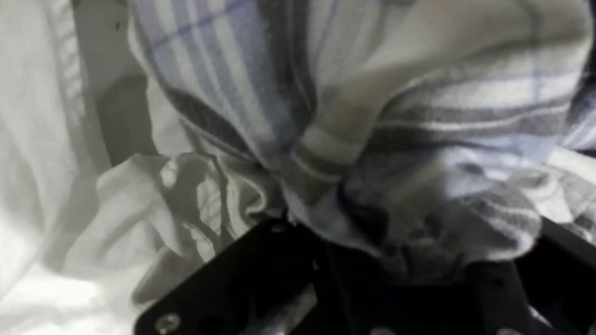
Operator: Roughly how much farther back than point (389, 181) is point (25, 71)?
a. 98 millimetres
b. 48 millimetres
Robot: b
Operator: Compared with point (22, 160), is point (425, 141) farther from the camera?
a. No
b. Yes
Robot: a
Operator: Point (500, 205) — depth?
a. 183 millimetres
b. 22 millimetres
c. 44 millimetres
d. 90 millimetres
Robot: d
Operator: Let me know the depth of point (67, 130).
a. 37 millimetres
b. 59 millimetres
c. 95 millimetres
d. 154 millimetres
Robot: d
Operator: Estimate depth: point (6, 271).
a. 255 millimetres
b. 160 millimetres
Robot: b
Operator: dist point (6, 271) to point (425, 141)?
a. 184 millimetres
b. 372 millimetres
c. 90 millimetres
Robot: a
